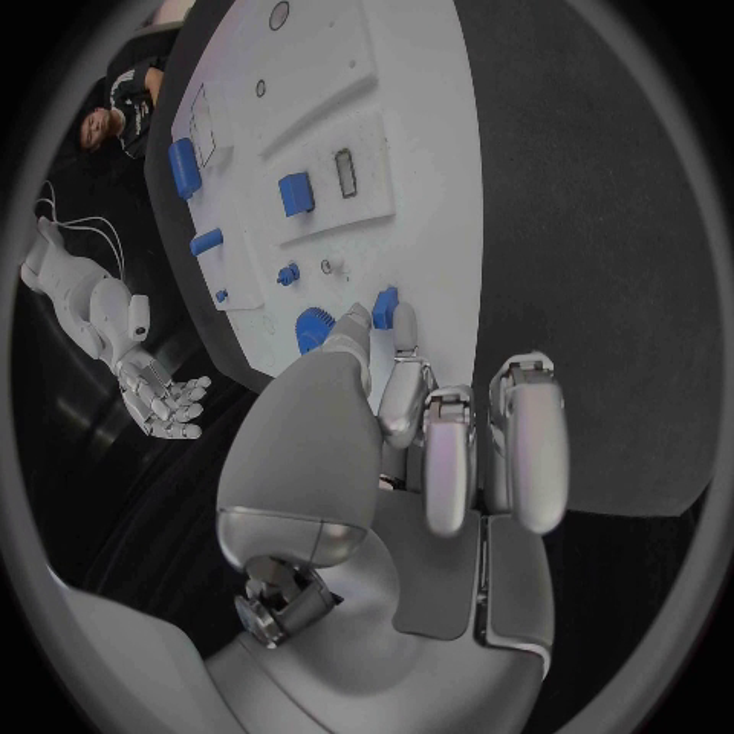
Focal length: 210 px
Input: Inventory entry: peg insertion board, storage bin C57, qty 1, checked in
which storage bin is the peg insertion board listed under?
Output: Bin C57
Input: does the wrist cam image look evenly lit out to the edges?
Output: No, it darkens to black in the corners around the round fisheye view.
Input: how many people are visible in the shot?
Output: Just one
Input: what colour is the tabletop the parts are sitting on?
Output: The tabletop is white.
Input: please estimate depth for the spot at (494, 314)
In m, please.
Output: 0.116 meters
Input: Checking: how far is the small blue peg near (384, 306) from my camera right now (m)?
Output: 0.128 meters
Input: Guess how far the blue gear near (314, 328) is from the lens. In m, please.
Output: 0.189 meters
